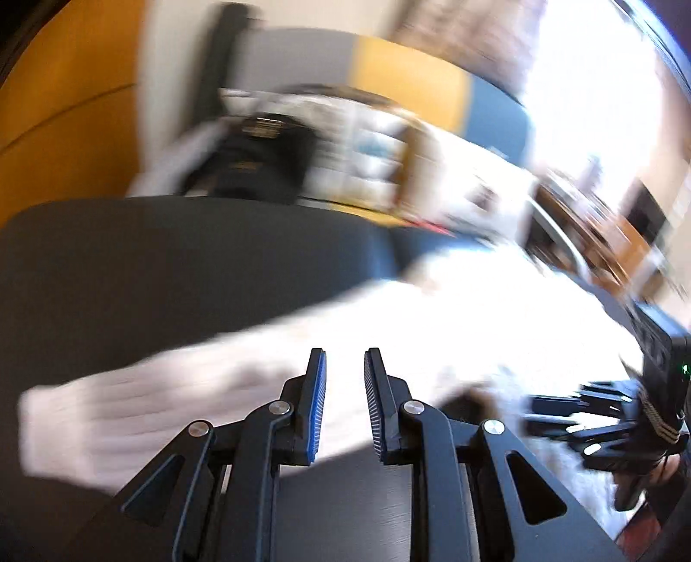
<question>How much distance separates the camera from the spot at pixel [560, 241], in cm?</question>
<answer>69.4 cm.</answer>
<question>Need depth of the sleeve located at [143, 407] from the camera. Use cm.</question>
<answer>13.3 cm.</answer>
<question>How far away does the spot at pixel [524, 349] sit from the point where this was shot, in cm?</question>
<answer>24.8 cm.</answer>
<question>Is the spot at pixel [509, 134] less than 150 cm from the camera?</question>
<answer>Yes.</answer>
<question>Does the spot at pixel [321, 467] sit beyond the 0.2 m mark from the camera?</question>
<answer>No.</answer>
